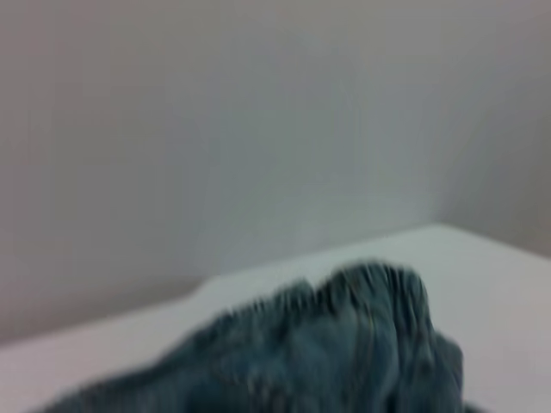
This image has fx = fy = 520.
(1) Is distance camera to the surface at [372, 104] smaller than 100 centimeters?
Solution: yes
(2) In this image, is the surface at [263, 118] over 30 centimeters away from the camera?
Solution: yes
(3) Kindly provide the distance between the surface at [516, 224] and the surface at [274, 229]. Round it.
Solution: Around 54 centimeters, point to point.
(4) Judge whether the surface at [259, 285] lies more than 33 centimeters away from the camera.
Solution: yes
(5) Looking at this photo, what's the depth of the surface at [274, 229]? Round it.
Solution: It's roughly 54 centimeters from the lens.
(6) What depth does the camera see the surface at [516, 224] at? Round it.
Solution: Roughly 89 centimeters.
